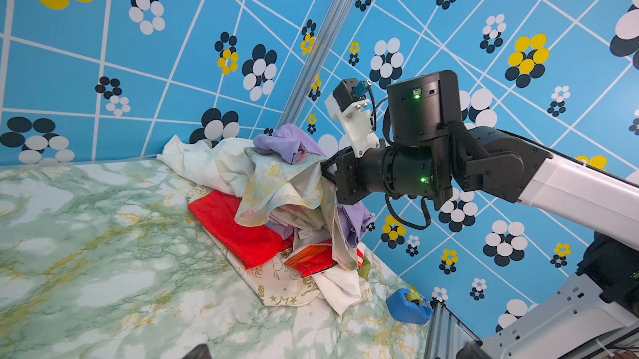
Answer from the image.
<question>Compute the lateral displacement of the red cloth @ [254, 243] from the center of the fingertips.
(a) left: 6 inches
(b) right: 6 inches</question>
<answer>(a)</answer>
<question>Along the line the hand is pointing, how far ahead of the fingertips does the red cloth @ [254, 243] lie?
(a) 85 inches
(b) 14 inches
(c) 47 inches
(d) 26 inches</question>
<answer>(b)</answer>
